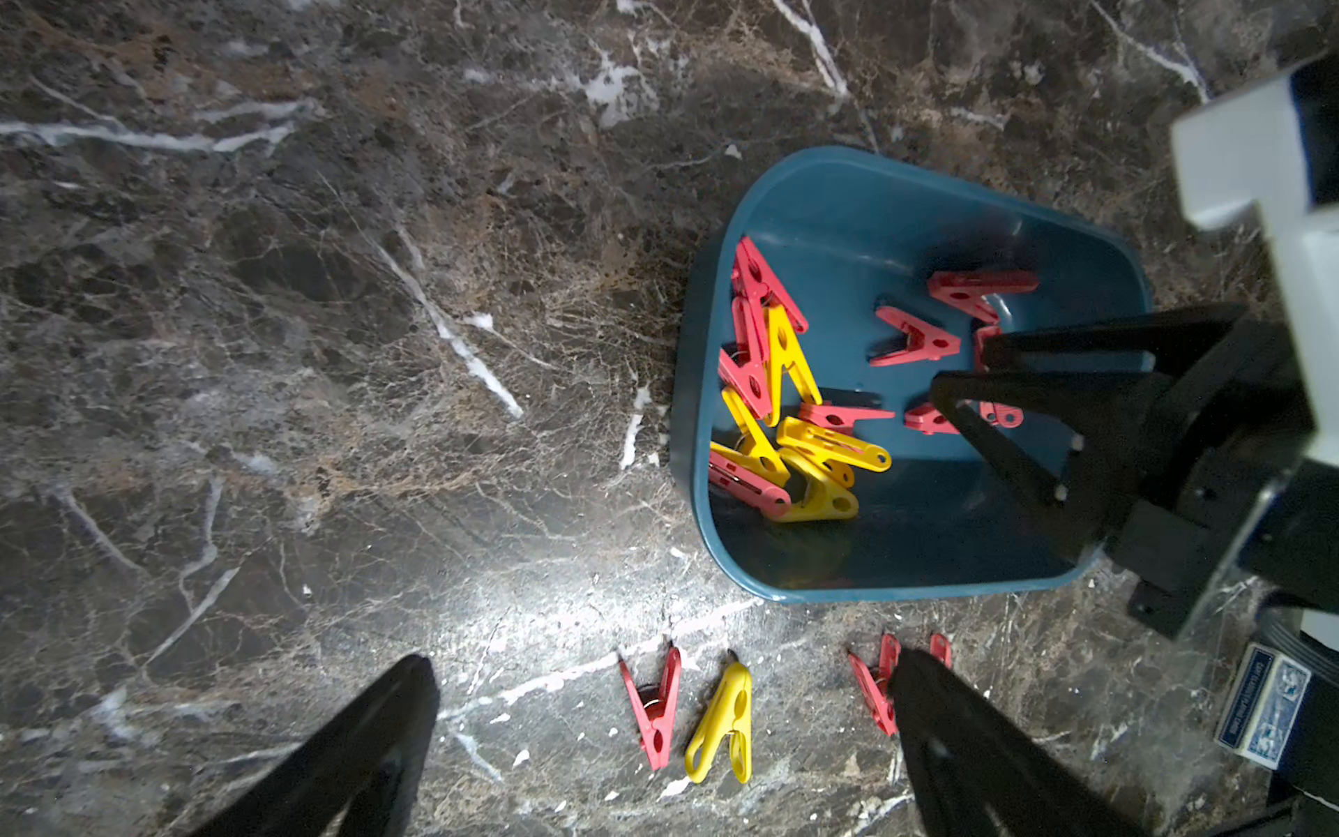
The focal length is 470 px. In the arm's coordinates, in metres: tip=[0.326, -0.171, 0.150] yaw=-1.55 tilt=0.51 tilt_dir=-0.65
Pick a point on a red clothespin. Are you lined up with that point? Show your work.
Red clothespin: pixel (653, 713)
Where the gripper would land: (564, 498)
Gap right in the image ≈ 0.042 m
Gap up in the image ≈ -0.107 m
Image right, in the arm's axes = (cos(yaw), sin(yaw)) = (cos(-1.55), sin(-1.55)) = (0.021, -1.000)
Image up, in the arm's axes = (-sin(yaw), cos(yaw)) = (1.000, 0.021)
Move = gap right × image right + gap up × image up = 0.042 × (0.021, -1.000) + (-0.107) × (1.000, 0.021) = (-0.106, -0.044) m
Goal = tip + move = (0.326, -0.171) + (-0.106, -0.044) = (0.220, -0.215) m
Distance to move = √((-0.106)² + (-0.044)²) = 0.115 m
Lined up (within 0.02 m)? 0.115 ≥ 0.02, so no
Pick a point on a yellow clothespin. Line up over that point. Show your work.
Yellow clothespin: pixel (727, 719)
Where the gripper would land: (564, 498)
Gap right in the image ≈ 0.080 m
Gap up in the image ≈ -0.114 m
Image right, in the arm's axes = (cos(yaw), sin(yaw)) = (cos(-1.55), sin(-1.55)) = (0.021, -1.000)
Image up, in the arm's axes = (-sin(yaw), cos(yaw)) = (1.000, 0.021)
Move = gap right × image right + gap up × image up = 0.080 × (0.021, -1.000) + (-0.114) × (1.000, 0.021) = (-0.112, -0.082) m
Goal = tip + move = (0.326, -0.171) + (-0.112, -0.082) = (0.214, -0.253) m
Distance to move = √((-0.112)² + (-0.082)²) = 0.139 m
Already lined up (within 0.02 m)? 0.139 ≥ 0.02, so no
